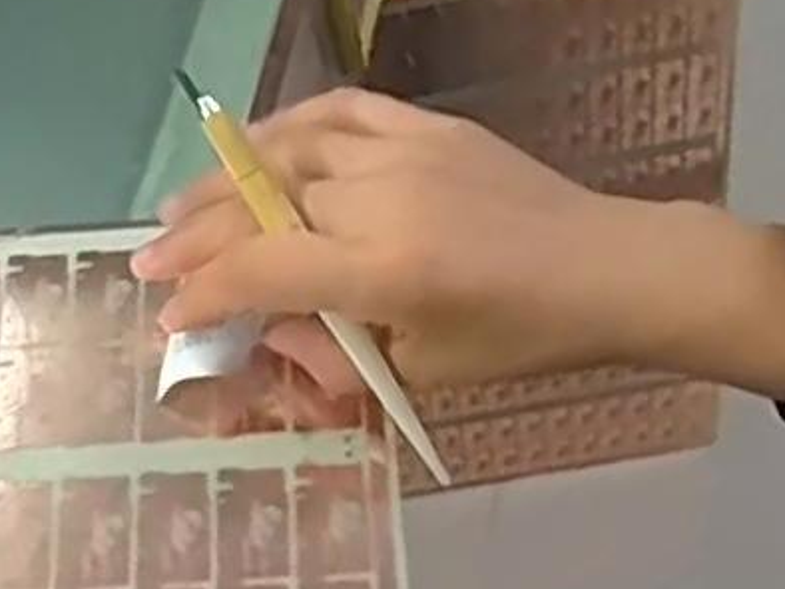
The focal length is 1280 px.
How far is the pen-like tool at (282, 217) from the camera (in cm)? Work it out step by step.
Edges: (182, 69), (438, 485)
True size parallel to the image plane ≈ 14.4 cm
Size in pixels = √((438 − 182)² + (485 − 69)²) = 488 px
Distance from the camera = focal length × true size ÷ size in pixels = 1280 × 14.4 ÷ 488 = 37.8 cm
